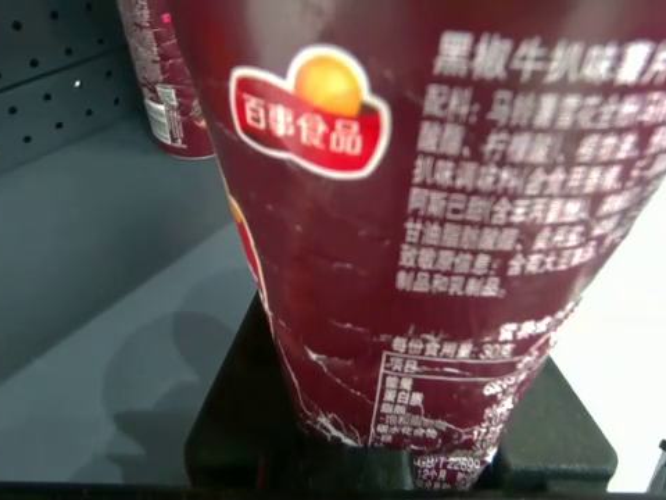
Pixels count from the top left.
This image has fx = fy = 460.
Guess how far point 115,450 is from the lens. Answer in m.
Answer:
0.210 m from the camera.
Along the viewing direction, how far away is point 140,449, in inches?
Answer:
I'd estimate 8.3 in.
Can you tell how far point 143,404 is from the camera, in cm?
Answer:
Point 143,404 sits about 22.6 cm away.
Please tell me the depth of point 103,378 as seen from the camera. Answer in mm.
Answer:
232 mm from the camera.
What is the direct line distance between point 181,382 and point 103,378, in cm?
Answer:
Looks like 3.8 cm.
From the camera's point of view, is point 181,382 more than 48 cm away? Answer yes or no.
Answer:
no
